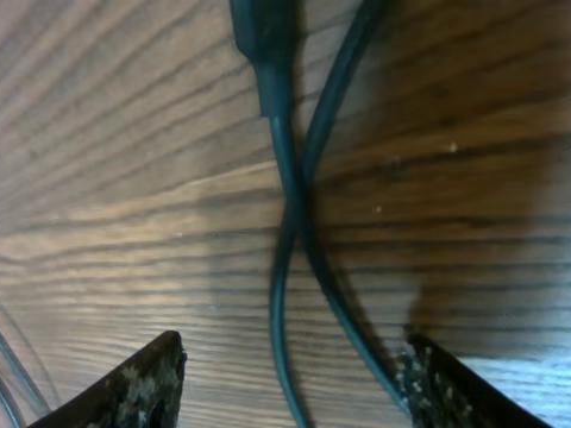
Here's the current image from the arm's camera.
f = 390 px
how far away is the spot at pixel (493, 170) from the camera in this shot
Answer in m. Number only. 0.069
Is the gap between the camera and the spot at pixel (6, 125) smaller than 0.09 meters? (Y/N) N
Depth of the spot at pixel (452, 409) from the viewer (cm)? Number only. 6.6
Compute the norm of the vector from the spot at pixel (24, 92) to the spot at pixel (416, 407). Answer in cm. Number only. 13.0
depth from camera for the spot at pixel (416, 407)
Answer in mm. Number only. 84
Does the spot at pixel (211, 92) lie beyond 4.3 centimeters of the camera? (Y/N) Y
